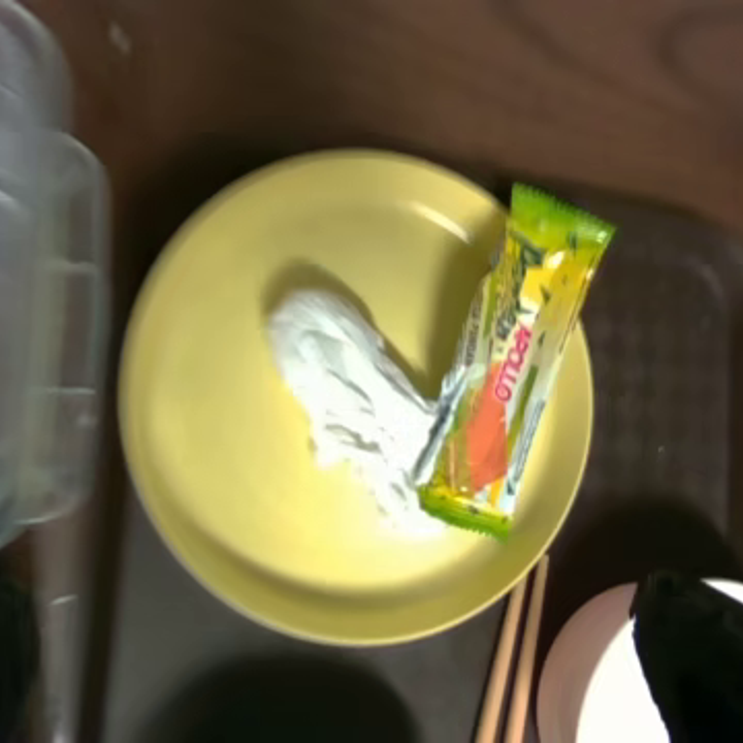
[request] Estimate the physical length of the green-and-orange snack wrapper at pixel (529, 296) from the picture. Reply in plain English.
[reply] Best guess, 13.2 centimetres.
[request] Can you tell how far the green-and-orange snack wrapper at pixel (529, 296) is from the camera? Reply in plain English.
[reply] The camera is 25.8 centimetres from the green-and-orange snack wrapper at pixel (529, 296).
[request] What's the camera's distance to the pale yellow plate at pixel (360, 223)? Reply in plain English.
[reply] 26.8 centimetres.
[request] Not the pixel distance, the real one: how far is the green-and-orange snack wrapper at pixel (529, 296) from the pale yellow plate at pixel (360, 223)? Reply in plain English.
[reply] Approximately 7.2 centimetres.
